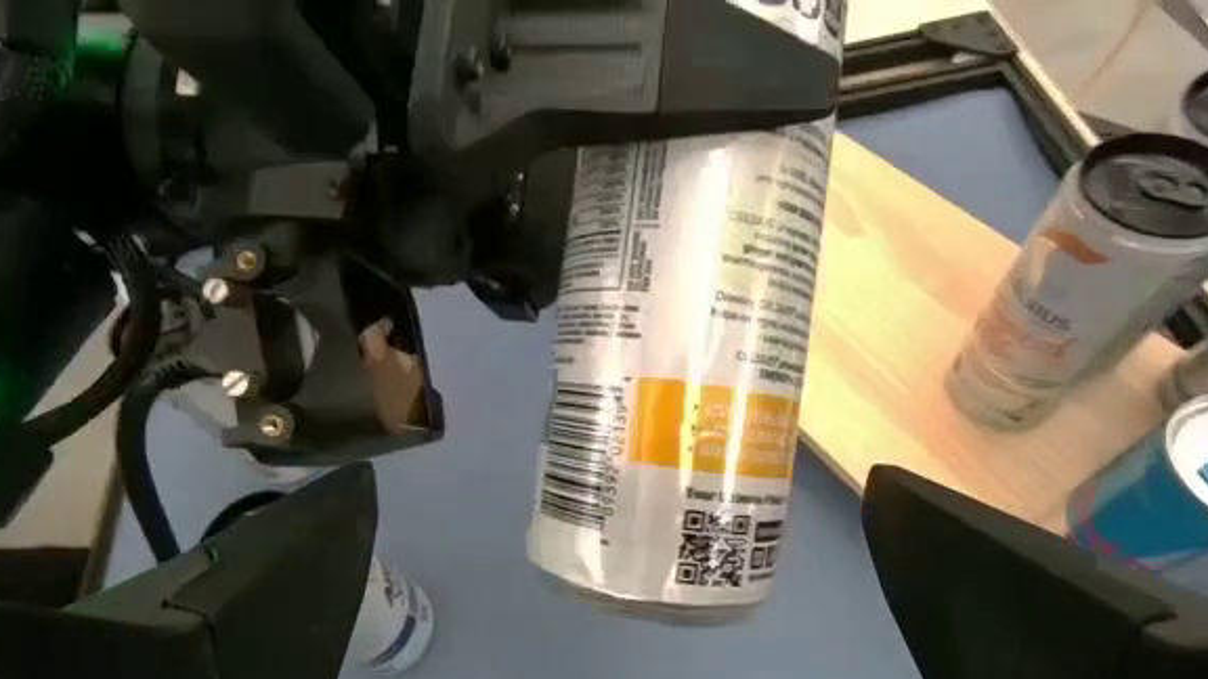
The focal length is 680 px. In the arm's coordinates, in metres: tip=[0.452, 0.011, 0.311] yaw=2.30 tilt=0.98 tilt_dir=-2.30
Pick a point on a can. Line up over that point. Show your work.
Can: pixel (1125, 248)
Where the gripper would land: (646, 555)
Offset right in the picture ≈ 0.182 m
Offset up in the picture ≈ 0.139 m
Picture right, in the arm's axes = (cos(yaw), sin(yaw)) = (cos(2.30), sin(2.30)) = (-0.666, 0.746)
Picture up, in the arm's axes = (-sin(yaw), cos(yaw)) = (-0.746, -0.666)
Move = offset right × picture right + offset up × picture up = 0.182 × (-0.666, 0.746) + 0.139 × (-0.746, -0.666) = (-0.225, 0.043) m
New position = tip + move = (0.452, 0.011) + (-0.225, 0.043) = (0.227, 0.054) m
Length of the move = √((-0.225)² + 0.043²) = 0.229 m
Lined up before the move (within 0.02 m)? 0.229 ≥ 0.02, so no
